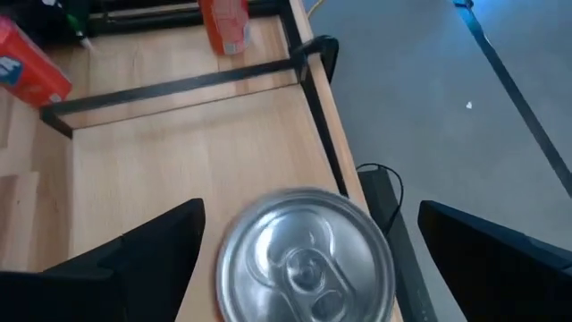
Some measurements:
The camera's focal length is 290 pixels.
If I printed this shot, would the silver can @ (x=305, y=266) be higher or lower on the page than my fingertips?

Lower.

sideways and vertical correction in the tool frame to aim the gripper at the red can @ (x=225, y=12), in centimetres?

Left by 9.7 centimetres, up by 10.5 centimetres.

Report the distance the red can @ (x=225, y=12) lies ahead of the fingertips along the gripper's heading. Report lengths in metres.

About 0.327 metres.

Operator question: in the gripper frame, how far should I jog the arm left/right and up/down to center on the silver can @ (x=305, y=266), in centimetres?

Left by 0.1 centimetres, down by 8.4 centimetres.

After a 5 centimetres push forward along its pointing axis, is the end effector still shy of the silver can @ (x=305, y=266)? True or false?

True.

